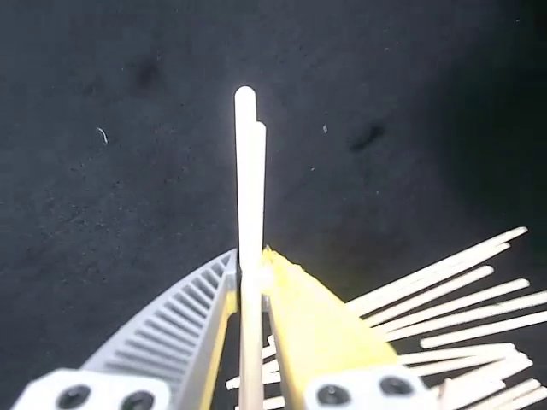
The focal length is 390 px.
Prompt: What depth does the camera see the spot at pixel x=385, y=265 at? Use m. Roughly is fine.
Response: Looks like 0.27 meters.

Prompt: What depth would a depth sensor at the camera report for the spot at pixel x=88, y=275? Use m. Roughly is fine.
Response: Estimated at 0.25 meters.

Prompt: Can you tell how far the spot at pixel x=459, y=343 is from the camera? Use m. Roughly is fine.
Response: 0.26 meters.

